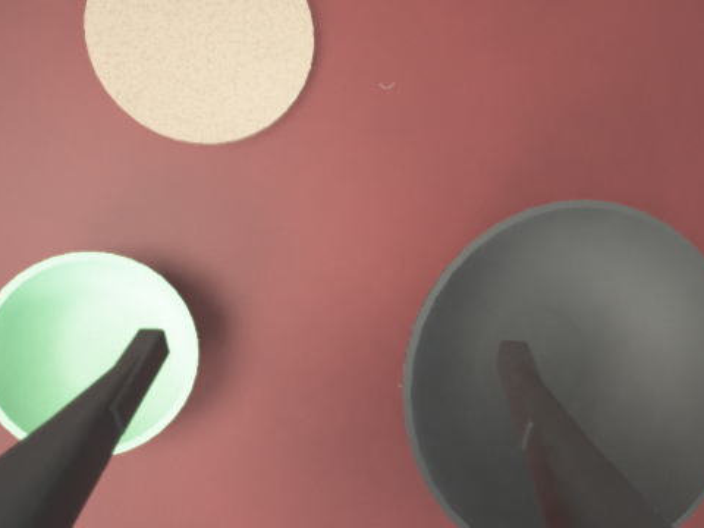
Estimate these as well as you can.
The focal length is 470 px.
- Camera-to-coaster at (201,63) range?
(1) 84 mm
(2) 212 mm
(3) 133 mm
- 2
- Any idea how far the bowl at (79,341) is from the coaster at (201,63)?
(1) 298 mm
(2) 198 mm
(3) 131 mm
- 3
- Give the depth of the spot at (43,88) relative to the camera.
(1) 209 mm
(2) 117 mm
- 1
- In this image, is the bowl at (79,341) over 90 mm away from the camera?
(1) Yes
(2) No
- 1
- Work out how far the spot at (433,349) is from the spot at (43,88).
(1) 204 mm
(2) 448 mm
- 1
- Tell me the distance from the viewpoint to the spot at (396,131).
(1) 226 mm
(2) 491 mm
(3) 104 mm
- 1
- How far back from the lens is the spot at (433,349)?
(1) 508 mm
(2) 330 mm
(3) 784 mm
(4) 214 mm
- 4
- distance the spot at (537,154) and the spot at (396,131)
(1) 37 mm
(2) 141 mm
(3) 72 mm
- 3
